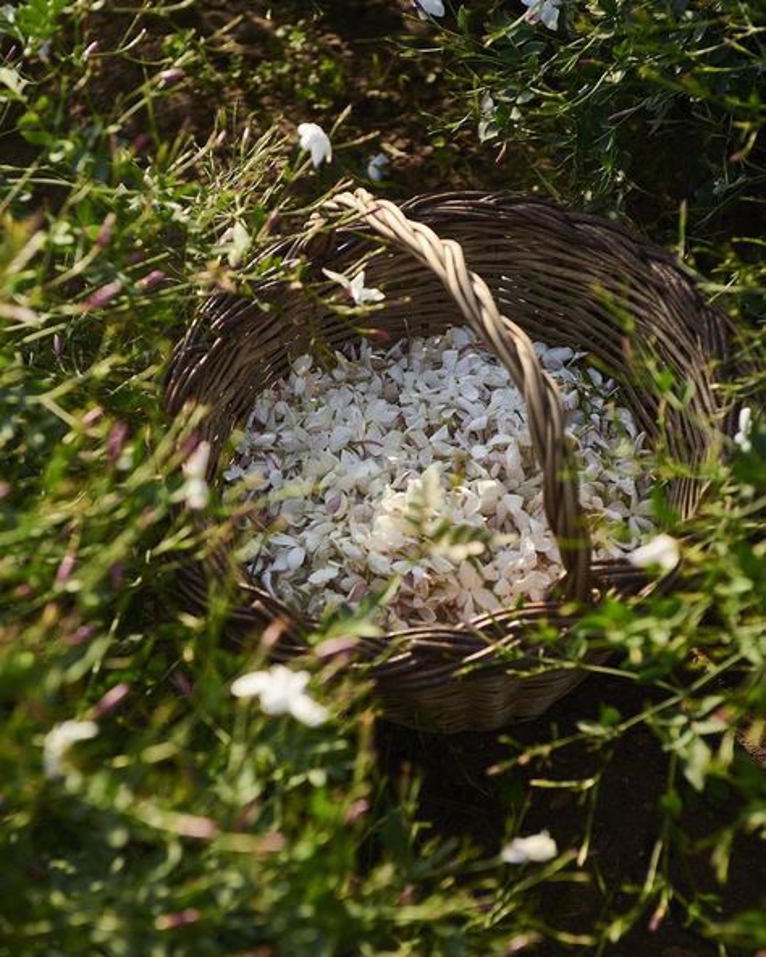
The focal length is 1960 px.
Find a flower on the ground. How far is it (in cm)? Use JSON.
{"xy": [281, 694], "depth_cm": 87.9}
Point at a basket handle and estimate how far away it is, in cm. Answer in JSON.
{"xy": [516, 364], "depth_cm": 101.0}
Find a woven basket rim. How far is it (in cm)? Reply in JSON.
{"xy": [451, 264], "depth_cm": 105.1}
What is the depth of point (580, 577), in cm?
100.2
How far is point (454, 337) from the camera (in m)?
1.264
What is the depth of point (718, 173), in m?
1.281
